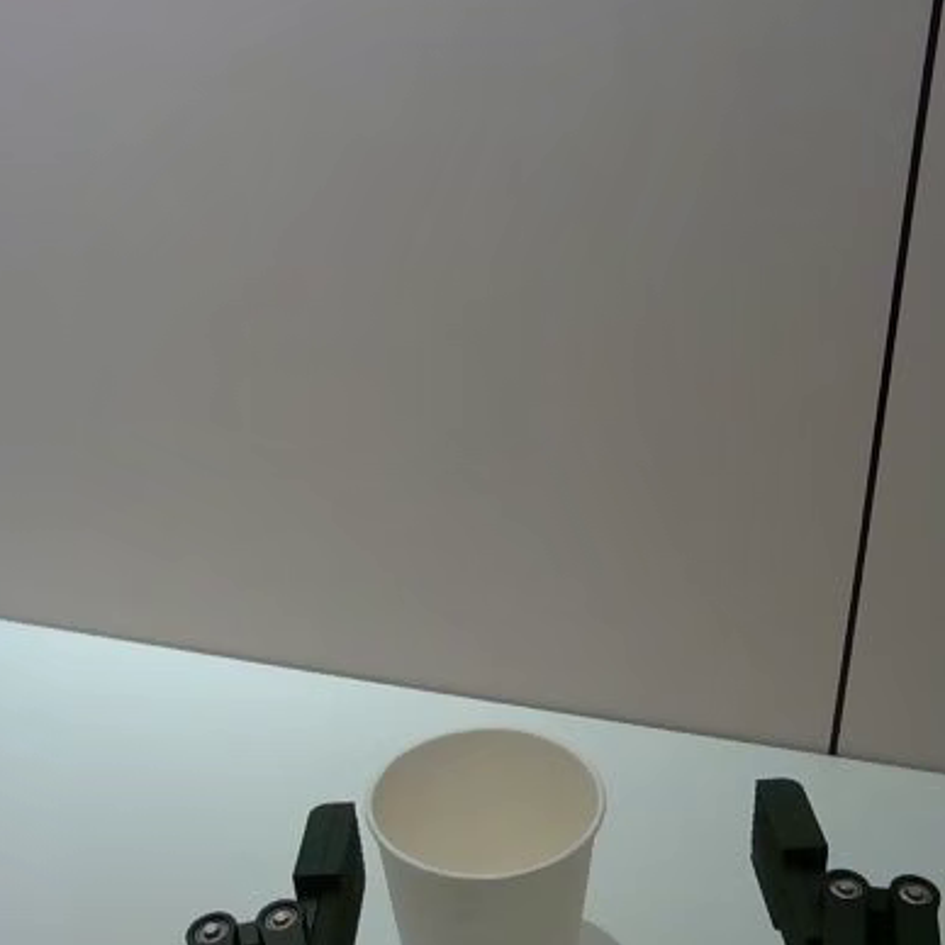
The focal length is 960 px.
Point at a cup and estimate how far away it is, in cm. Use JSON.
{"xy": [483, 817], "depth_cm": 40.2}
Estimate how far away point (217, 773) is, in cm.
55.3
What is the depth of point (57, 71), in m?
0.531
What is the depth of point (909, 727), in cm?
54.5
